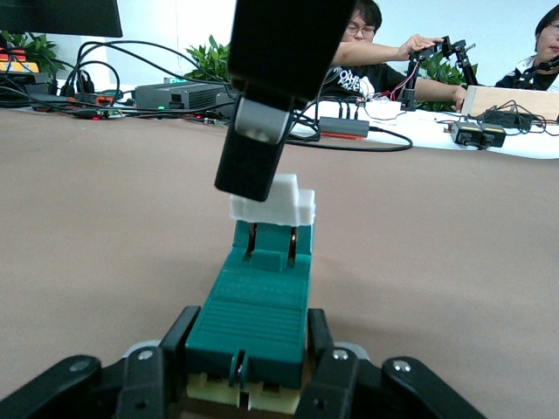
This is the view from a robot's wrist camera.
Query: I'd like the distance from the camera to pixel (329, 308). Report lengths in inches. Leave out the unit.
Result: 7.5
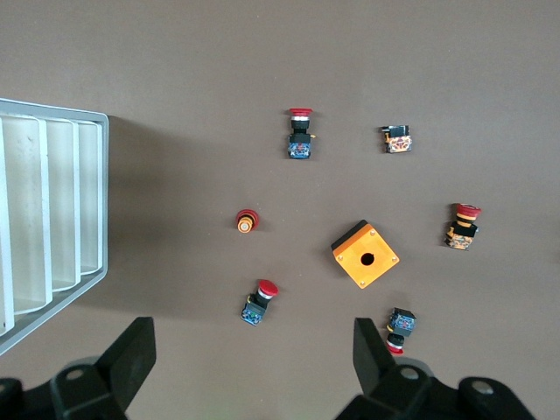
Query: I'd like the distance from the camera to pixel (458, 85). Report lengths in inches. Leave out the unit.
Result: 21.3
